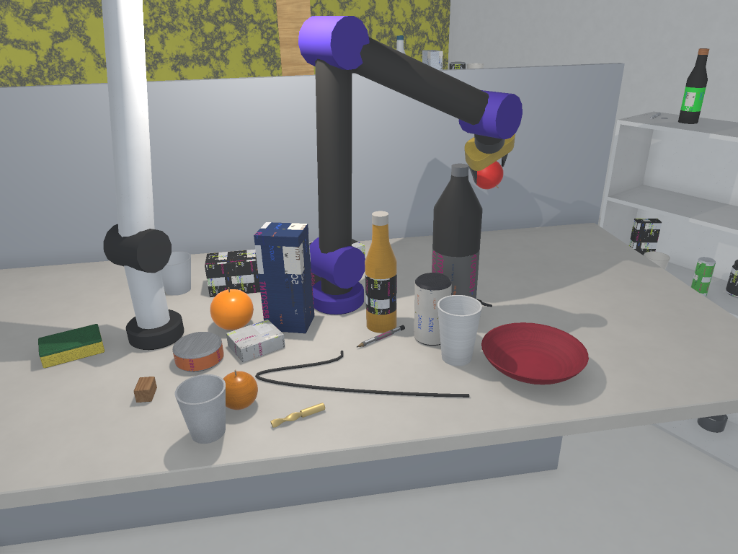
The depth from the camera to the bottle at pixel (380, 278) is 103.2 cm.
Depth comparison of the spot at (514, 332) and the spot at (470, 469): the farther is the spot at (470, 469).
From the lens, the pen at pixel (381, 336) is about 105.8 cm away.
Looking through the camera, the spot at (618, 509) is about 183.7 cm away.
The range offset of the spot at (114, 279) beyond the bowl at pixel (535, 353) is 31.9 cm.
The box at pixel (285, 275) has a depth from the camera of 103.7 cm.
